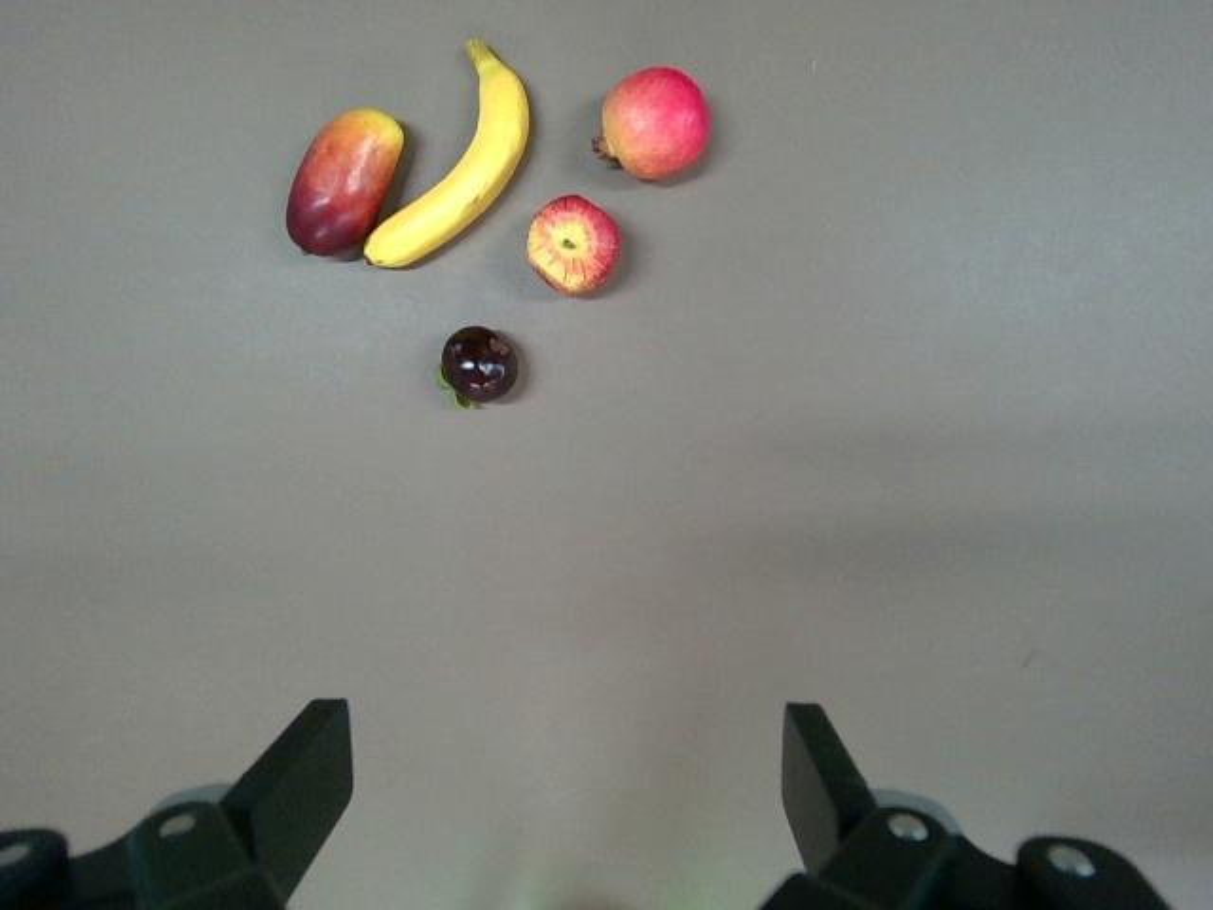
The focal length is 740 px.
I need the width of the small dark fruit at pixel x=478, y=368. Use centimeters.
Approximately 6.0 centimeters

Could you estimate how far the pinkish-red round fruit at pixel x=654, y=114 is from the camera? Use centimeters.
Approximately 51.4 centimeters

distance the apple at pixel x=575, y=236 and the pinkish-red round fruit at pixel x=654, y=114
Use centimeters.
Approximately 10.0 centimeters

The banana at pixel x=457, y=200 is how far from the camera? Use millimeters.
Approximately 562 millimeters

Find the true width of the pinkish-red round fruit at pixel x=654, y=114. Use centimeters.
Approximately 7.8 centimeters

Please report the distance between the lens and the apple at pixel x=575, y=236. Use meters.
Approximately 0.537 meters

